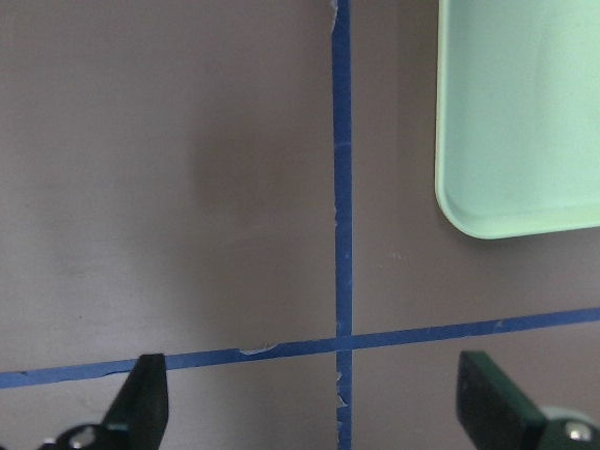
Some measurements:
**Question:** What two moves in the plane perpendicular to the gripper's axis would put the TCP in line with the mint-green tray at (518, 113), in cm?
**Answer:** Go 11.7 cm right and 8.8 cm up.

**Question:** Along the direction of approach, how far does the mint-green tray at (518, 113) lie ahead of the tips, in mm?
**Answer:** 128 mm from the fingertips.

